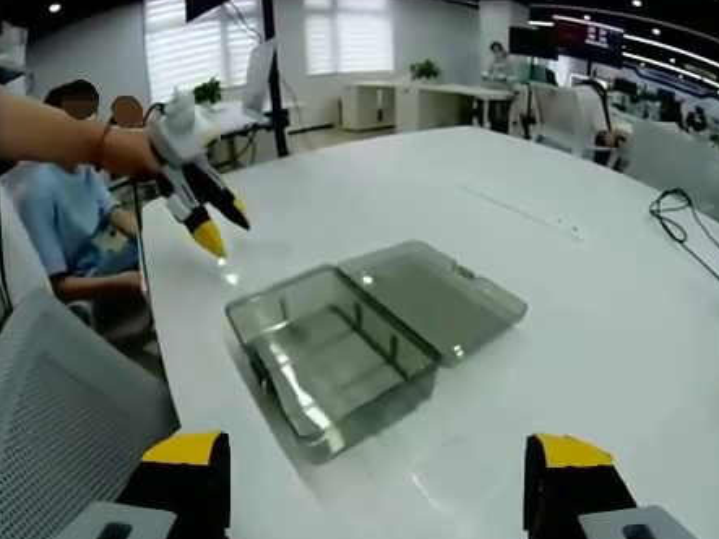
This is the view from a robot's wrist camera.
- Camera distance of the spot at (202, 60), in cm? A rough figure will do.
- approx. 383 centimetres
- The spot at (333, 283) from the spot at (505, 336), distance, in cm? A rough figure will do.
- approx. 18 centimetres
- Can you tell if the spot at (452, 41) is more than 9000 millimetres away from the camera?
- no
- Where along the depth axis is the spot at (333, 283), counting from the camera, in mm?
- approx. 346 millimetres
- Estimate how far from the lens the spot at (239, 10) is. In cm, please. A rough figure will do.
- approx. 351 centimetres
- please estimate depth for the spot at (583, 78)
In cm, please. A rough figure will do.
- approx. 170 centimetres
